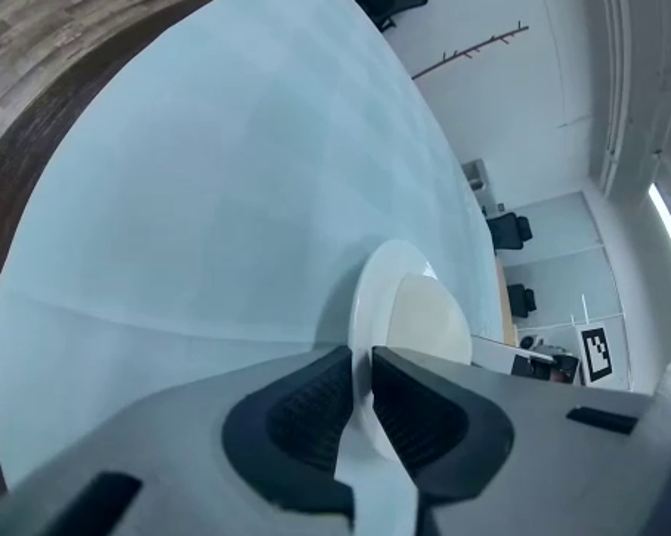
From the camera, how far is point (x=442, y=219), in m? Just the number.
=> 0.328
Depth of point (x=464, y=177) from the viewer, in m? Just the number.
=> 0.632
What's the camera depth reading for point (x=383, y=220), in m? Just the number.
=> 0.185
